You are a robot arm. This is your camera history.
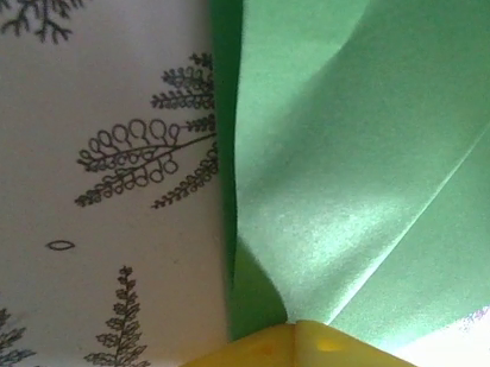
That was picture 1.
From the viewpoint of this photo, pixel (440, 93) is 3.2 inches away.
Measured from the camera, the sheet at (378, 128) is 3.1 inches away.
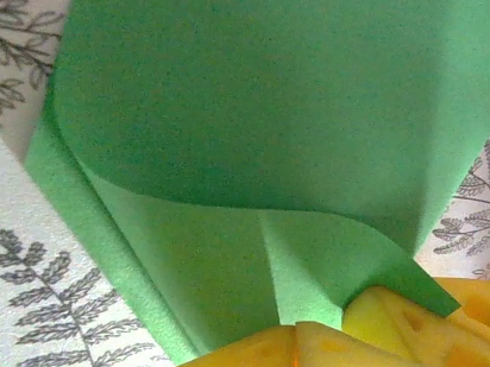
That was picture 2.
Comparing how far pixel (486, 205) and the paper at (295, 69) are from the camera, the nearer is the paper at (295, 69).
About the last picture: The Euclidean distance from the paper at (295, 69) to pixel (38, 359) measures 2.6 inches.
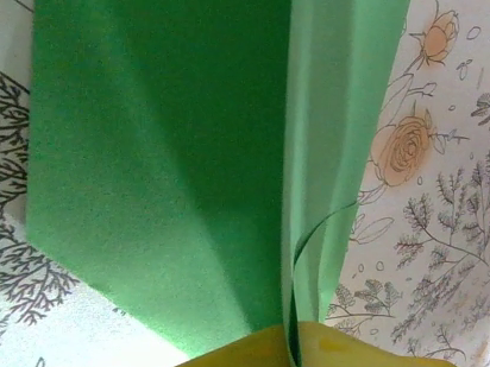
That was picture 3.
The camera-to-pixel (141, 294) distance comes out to 4.3 inches.
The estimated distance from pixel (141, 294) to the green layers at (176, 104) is 1.8 inches.
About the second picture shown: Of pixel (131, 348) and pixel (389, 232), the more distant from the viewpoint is pixel (389, 232).
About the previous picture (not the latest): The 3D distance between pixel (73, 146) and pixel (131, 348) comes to 1.7 inches.
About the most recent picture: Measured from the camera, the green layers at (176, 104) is 3.7 inches away.
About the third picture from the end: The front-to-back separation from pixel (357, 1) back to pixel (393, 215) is 1.0 inches.
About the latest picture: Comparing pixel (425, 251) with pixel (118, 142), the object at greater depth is pixel (425, 251).
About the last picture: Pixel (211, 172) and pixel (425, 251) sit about 5.2 inches from each other.
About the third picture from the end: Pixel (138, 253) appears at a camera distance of 2.8 inches.
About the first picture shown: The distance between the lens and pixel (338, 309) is 3.8 inches.
